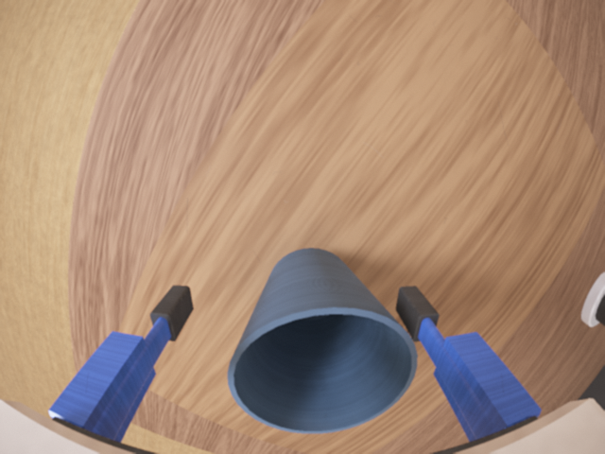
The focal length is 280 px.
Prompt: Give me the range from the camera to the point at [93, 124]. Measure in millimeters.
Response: That's 166mm.

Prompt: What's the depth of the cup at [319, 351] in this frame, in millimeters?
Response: Roughly 187mm.

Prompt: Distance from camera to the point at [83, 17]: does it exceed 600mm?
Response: yes

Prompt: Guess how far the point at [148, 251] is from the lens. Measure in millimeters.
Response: About 199mm from the camera.

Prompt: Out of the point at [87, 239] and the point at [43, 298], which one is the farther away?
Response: I think the point at [43, 298].

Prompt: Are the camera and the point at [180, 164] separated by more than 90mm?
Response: yes

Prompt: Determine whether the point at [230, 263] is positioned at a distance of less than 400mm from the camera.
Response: yes

